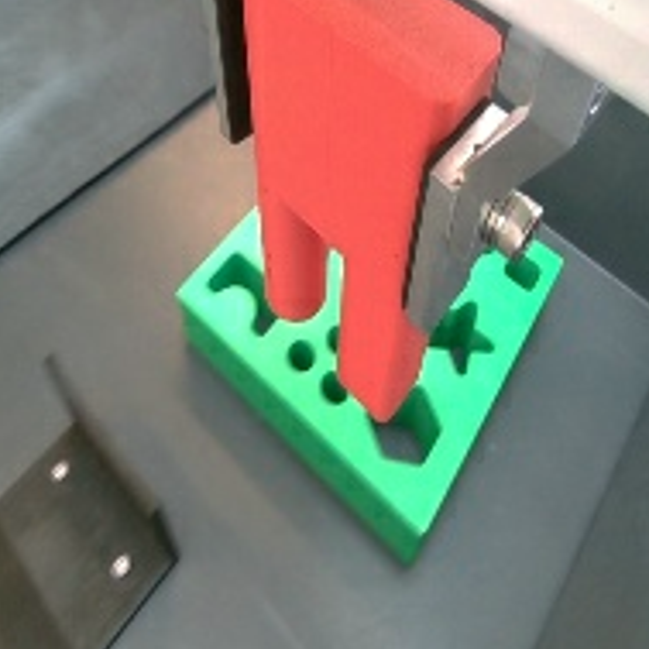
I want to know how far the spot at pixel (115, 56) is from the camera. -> 546mm
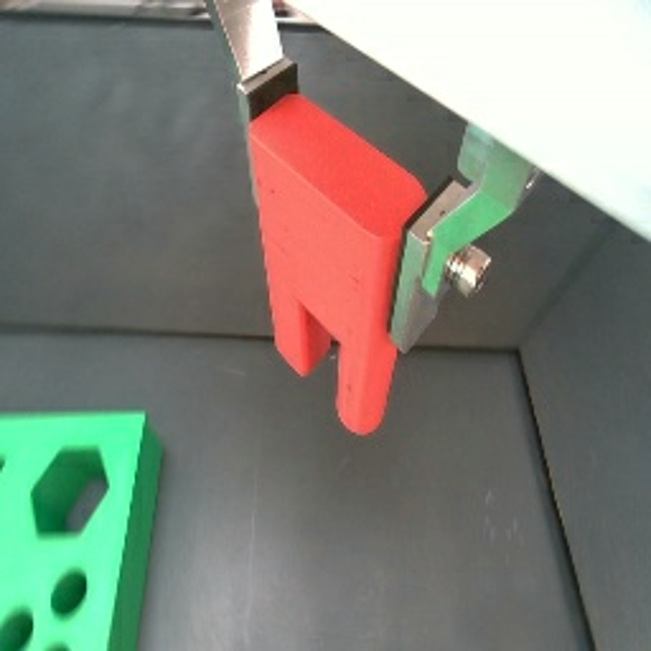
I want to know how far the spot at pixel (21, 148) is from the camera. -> 354mm
